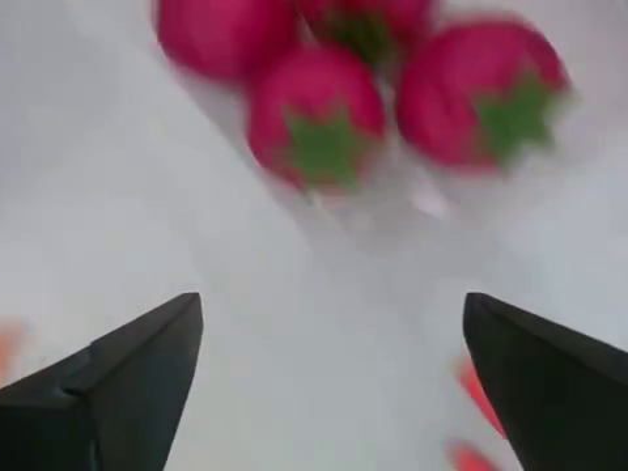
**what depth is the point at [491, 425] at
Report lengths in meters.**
0.24 meters

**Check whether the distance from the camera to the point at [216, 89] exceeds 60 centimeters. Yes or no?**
no

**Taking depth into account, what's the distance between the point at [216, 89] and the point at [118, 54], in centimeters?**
7 centimeters

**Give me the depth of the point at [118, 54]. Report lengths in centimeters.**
26 centimeters

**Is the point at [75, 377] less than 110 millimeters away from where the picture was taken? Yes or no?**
yes

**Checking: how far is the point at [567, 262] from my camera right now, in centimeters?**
23 centimeters

